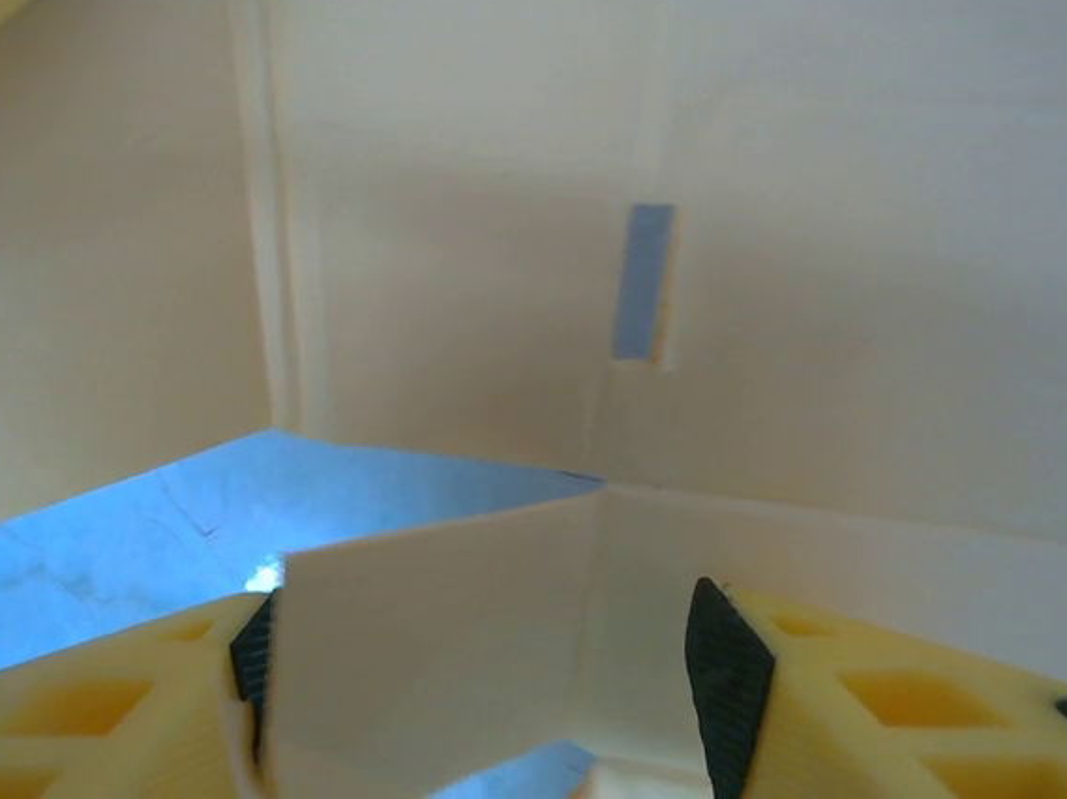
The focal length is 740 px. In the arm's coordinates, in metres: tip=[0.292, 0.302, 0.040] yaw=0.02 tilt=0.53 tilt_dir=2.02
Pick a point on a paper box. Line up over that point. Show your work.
Paper box: at (450, 180)
Spot straight below the gripper: (494, 623)
Error right in the image ≈ -0.003 m
Error up in the image ≈ 0.055 m
Image right, in the arm's axes = (cos(yaw), sin(yaw)) = (cos(0.02), sin(0.02)) = (1.000, 0.020)
Image up, in the arm's axes = (-sin(yaw), cos(yaw)) = (-0.020, 1.000)
Move = error right · image right + error up · image up = -0.003 · (1.000, 0.020) + 0.055 · (-0.020, 1.000) = (-0.004, 0.055) m
Goal = tip + move = (0.292, 0.302) + (-0.004, 0.055) = (0.288, 0.357) m
Distance to move = √((-0.004)² + 0.055²) = 0.055 m
Already lined up (within 0.02 m)? 0.055 ≥ 0.02, so no
